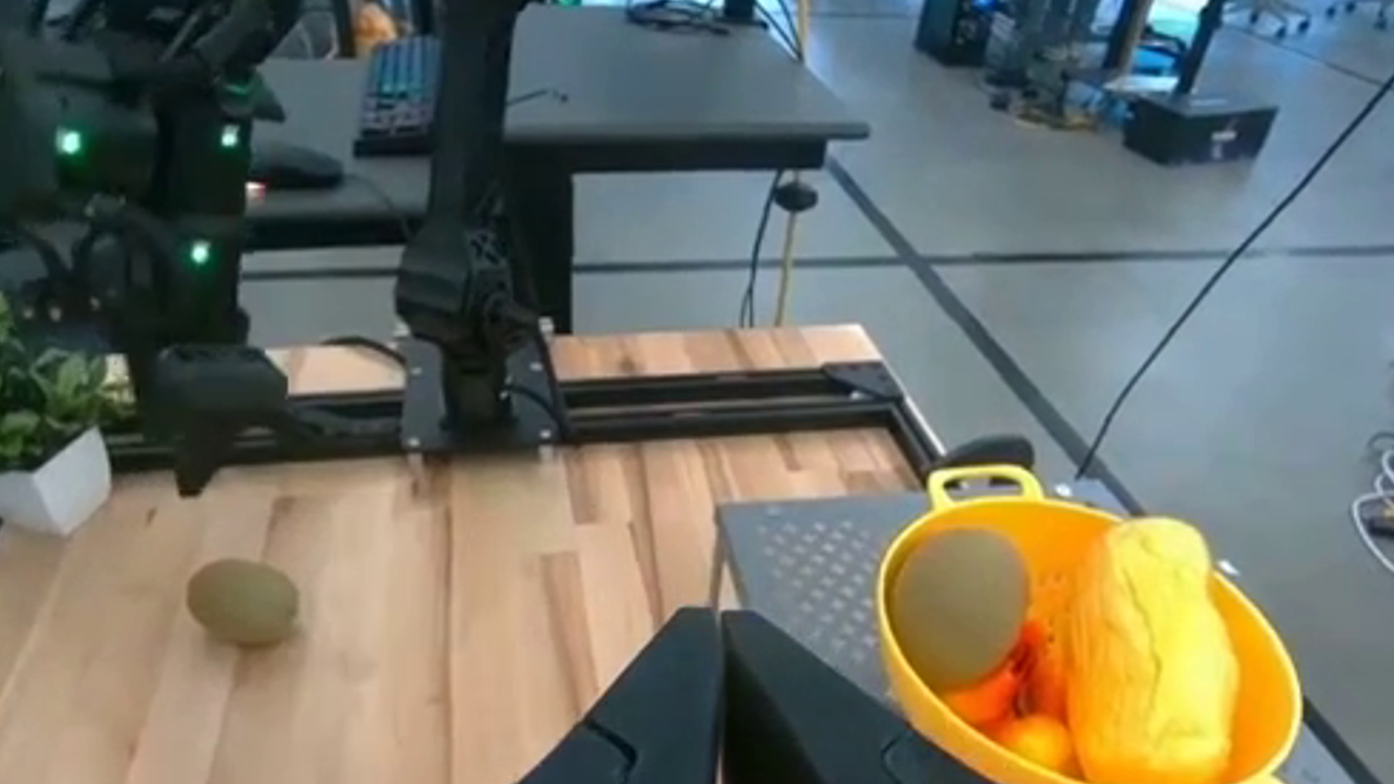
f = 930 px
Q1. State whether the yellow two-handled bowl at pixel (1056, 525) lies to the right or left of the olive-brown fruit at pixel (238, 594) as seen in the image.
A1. right

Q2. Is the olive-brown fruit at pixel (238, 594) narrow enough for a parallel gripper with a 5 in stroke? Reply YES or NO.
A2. YES

